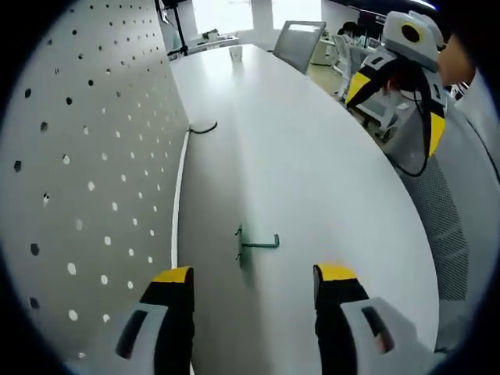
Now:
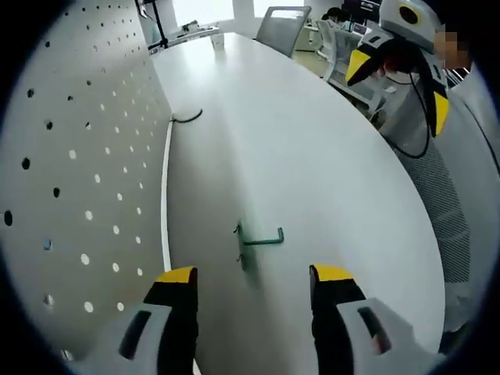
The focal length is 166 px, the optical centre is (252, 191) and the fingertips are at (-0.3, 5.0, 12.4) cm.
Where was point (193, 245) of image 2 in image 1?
[198, 253]
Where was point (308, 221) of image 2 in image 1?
[305, 229]
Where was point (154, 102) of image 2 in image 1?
[170, 110]
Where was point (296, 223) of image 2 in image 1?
[294, 229]
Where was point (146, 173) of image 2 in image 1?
[149, 183]
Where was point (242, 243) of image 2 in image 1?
[241, 244]
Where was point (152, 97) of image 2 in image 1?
[169, 105]
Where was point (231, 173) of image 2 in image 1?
[238, 180]
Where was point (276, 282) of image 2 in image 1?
[269, 284]
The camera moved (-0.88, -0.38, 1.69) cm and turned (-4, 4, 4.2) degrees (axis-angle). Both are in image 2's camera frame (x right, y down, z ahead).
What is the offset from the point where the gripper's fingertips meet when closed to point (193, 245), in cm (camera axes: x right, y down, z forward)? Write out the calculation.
Match in image 1: (198, 253)
Lens distortion: small
With the camera's turn undone = (198, 253) rotated by (4, -4, -4.2) degrees = (191, 246)
Shift in x = 191 - 193 = -2 px, too small to triangulate
Depth ~ 15.1 cm
Right of the camera ~ -5.8 cm
Down from the camera ~ 5.4 cm
Offset = (right, down, depth) - fingertips = (-5.8, 5.4, 15.1) - (-0.3, 5.0, 12.4) = (-5.5, 0.4, 2.7) cm
Between the fingers? no
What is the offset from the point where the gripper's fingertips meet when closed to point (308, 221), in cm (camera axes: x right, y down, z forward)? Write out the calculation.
Match in image 1: (305, 229)
Lens distortion: small
With the camera's turn undone = (305, 229) rotated by (4, -4, -4.2) degrees = (294, 213)
Shift in x = 294 - 308 = -14 px
Pixels from centre = 294 - 252 = 42 px
Depth = (focal length * move right - pixels from centre * move ahead) / shift = (166 * (-0.88) - 42 * 1.69) / (-14) = (-146.08 - 70.98) / (-14) = -217.06 / (-14) = 15.5 cm
Right of the camera ~ 5.6 cm
Down from the camera ~ 3.0 cm
Offset = (right, down, depth) - fingertips = (5.6, 3.0, 15.5) - (-0.3, 5.0, 12.4) = (5.9, -2.0, 3.1) cm
Between the fingers? no
